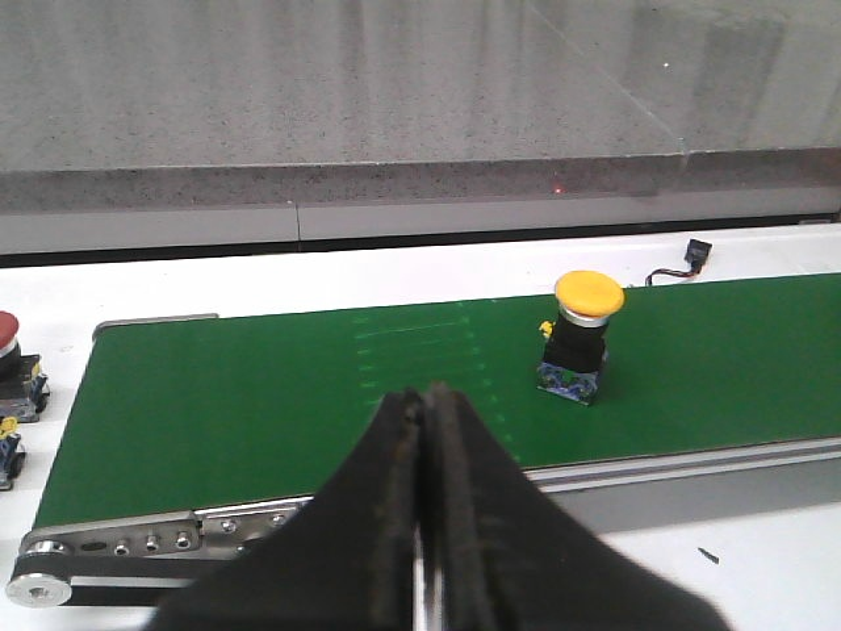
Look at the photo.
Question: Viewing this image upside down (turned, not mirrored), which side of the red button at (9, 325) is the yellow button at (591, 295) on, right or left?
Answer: left

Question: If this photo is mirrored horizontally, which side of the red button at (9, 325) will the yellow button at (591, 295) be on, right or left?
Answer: left

